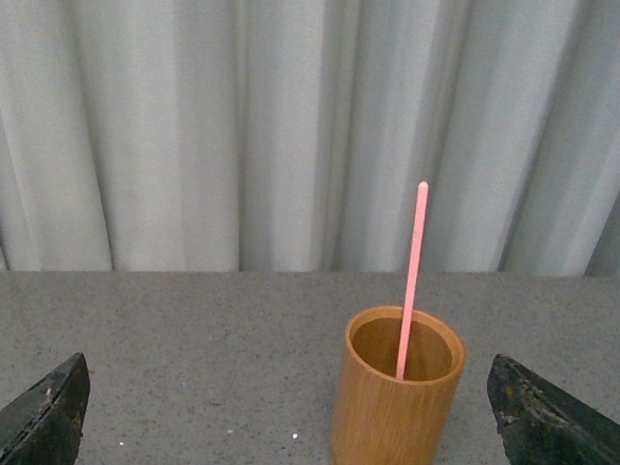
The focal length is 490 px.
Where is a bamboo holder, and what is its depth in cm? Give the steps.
Position in the image: (389, 419)
Endpoints: (338, 387), (444, 421)
Size in the image = sqrt((444 - 338)^2 + (421 - 387)^2) = 111 px
Real size: about 7.4 cm
Depth = focal length * real size / size in the image = 490 * 7.4 / 111 = 32.7 cm
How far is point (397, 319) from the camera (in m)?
0.369
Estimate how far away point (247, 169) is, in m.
0.620
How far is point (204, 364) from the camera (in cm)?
50.0
